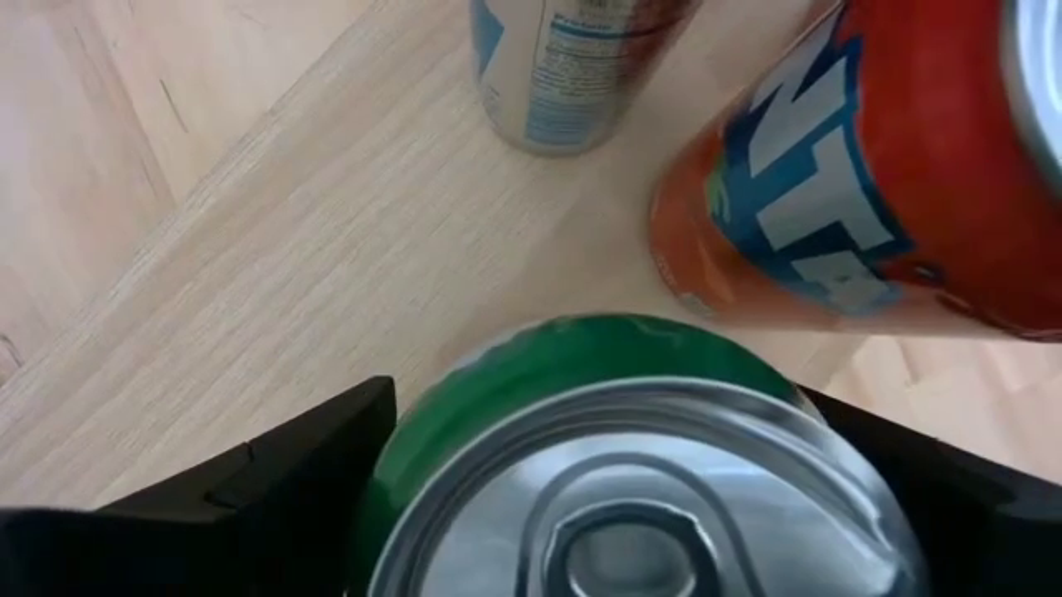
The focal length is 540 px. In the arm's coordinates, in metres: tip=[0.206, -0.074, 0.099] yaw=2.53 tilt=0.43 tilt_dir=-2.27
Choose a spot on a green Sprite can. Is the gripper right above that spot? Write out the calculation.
Green Sprite can: at (614, 465)
Spot straight below the gripper: (579, 393)
Offset right in the image ~ -0.004 m
Offset up in the image ~ -0.004 m
Image right, in the arm's axes = (cos(yaw), sin(yaw)) = (cos(2.53), sin(2.53)) = (-0.819, 0.574)
Image up, in the arm's axes = (-sin(yaw), cos(yaw)) = (-0.574, -0.819)
Move = offset right * image right + offset up * image up = -0.004 * (-0.819, 0.574) + (-0.004) * (-0.574, -0.819) = (0.006, 0.001) m
Goal = tip + move = (0.206, -0.074) + (0.006, 0.001) = (0.212, -0.073) m
Length of the move = sqrt(0.006**2 + 0.001**2) = 0.006 m
Lined up (within 0.02 m)? 0.006 < 0.02, so yes
